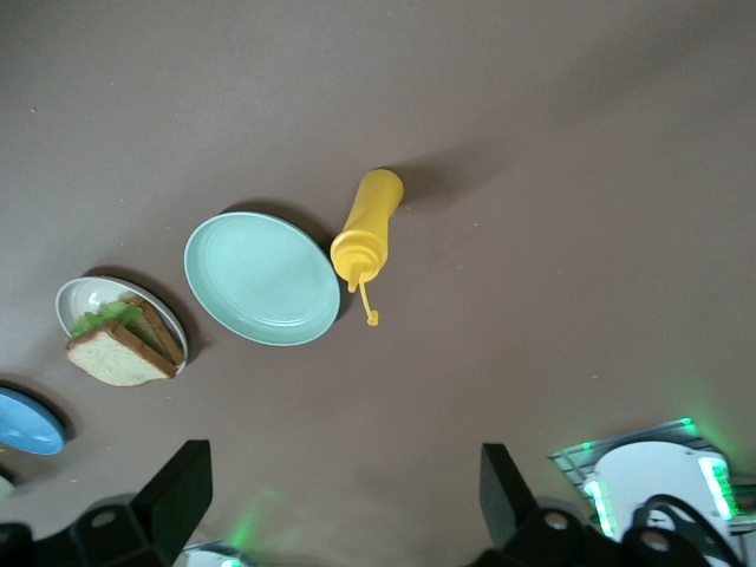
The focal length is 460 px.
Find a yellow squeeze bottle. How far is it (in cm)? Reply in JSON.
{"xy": [360, 247], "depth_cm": 35.5}
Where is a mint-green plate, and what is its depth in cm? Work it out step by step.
Pixel: (258, 274)
Endpoints: (191, 238), (334, 318)
Apparent span = √((334 − 191)² + (318 − 238)²) = 164 px
Physical span ≈ 19.7 cm
Distance = focal length × physical span / apparent span = 460 × 19.7 / 164 = 55.3 cm
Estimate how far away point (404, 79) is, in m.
0.418
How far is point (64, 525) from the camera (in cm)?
123.1
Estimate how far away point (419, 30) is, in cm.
39.2
